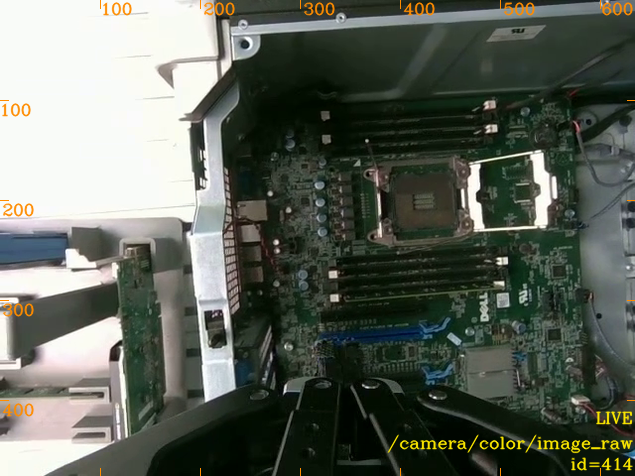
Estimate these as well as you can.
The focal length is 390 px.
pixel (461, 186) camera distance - 348 mm.
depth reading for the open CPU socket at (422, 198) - 350 mm.
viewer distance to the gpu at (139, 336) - 309 mm.
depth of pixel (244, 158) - 345 mm.
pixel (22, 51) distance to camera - 363 mm.
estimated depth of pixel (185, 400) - 369 mm.
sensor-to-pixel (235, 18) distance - 198 mm.
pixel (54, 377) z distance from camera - 364 mm.
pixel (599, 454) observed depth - 75 mm.
